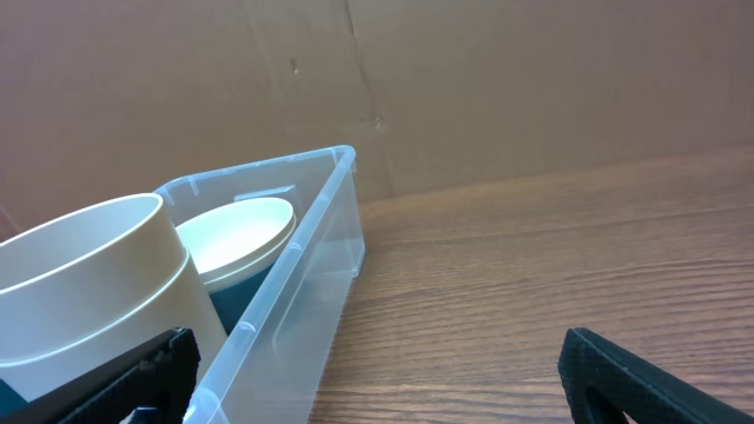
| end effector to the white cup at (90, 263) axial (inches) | 2 |
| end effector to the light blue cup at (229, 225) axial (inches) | 15 |
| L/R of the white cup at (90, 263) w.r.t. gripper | left |
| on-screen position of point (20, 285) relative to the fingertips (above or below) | above |
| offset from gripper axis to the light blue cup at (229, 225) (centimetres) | 19 left and 15 down |
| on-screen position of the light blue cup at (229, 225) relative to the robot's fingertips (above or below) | above |
